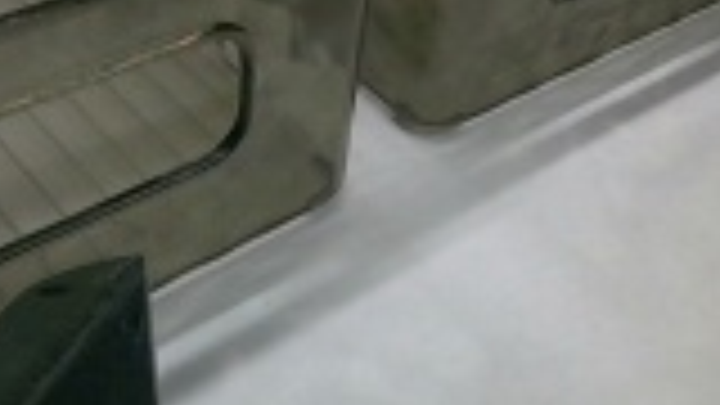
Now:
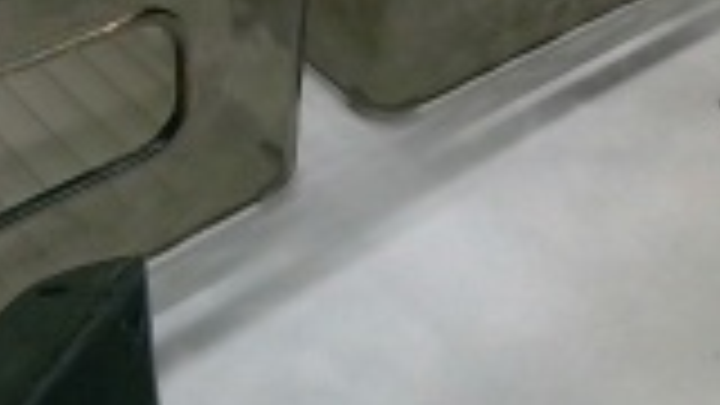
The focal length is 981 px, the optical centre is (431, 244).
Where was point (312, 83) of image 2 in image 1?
[362, 99]
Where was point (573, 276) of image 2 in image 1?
[613, 293]
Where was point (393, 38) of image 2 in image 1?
[442, 55]
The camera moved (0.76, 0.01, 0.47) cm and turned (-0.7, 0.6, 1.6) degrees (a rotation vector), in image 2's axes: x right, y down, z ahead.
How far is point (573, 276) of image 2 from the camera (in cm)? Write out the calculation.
Same point in image 1: (613, 293)
Lens distortion: small
Without the rotation = (613, 293) rotated by (0.7, -0.6, -1.6) degrees = (603, 276)
Shift in x = 603 - 573 = 30 px
Pixels from centre = 603 - 431 = 172 px
Depth = (focal length * move right - pixels from centre * move ahead) / shift = (981 * 0.76 - 172 * 0.47) / 30 = (745.56 - 80.84) / 30 = 664.72 / 30 = 22.2 cm
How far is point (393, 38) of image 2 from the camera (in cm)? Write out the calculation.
Same point in image 1: (442, 55)
Lens distortion: small
Without the rotation = (442, 55) rotated by (0.7, -0.6, -1.6) degrees = (426, 42)
Shift in x = 426 - 393 = 33 px
Pixels from centre = 426 - 431 = -5 px
Depth = (focal length * move right - pixels from centre * move ahead) / shift = (981 * 0.76 - (-5) * 0.47) / 33 = (745.56 - (-2.35)) / 33 = 747.91 / 33 = 22.7 cm
